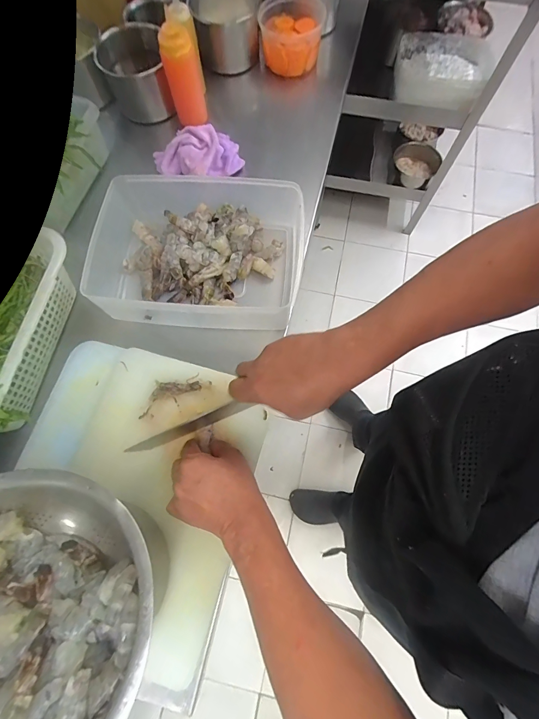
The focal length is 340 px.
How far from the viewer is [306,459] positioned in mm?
1320

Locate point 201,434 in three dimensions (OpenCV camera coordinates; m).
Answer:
(-0.098, 0.107, 0.481)

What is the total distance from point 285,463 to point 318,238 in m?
1.034

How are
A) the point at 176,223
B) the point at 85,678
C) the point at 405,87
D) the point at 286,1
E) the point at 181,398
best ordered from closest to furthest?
the point at 85,678
the point at 181,398
the point at 176,223
the point at 286,1
the point at 405,87

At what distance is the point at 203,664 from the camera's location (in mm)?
441

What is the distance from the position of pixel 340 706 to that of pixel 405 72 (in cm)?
143.6

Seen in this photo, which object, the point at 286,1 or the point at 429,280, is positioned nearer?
the point at 429,280

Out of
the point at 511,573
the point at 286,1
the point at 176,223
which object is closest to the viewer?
the point at 511,573

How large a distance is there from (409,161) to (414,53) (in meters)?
0.365

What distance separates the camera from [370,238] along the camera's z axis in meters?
1.567

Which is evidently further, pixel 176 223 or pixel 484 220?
pixel 484 220

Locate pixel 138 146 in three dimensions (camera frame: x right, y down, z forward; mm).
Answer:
(-307, -501, 793)

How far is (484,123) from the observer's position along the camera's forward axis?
66.50 inches

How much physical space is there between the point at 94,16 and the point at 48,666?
41.87 inches

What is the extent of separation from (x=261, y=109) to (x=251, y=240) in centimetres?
43.2

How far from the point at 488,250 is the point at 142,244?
0.549 m

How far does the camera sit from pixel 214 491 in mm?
386

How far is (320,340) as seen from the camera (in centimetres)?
34.2

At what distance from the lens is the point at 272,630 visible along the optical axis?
0.301 meters

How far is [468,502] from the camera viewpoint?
0.246 metres

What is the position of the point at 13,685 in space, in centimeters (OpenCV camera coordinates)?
(-21.6, 27.5, 28.5)

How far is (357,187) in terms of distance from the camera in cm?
140.6

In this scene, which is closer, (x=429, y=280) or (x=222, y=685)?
(x=429, y=280)
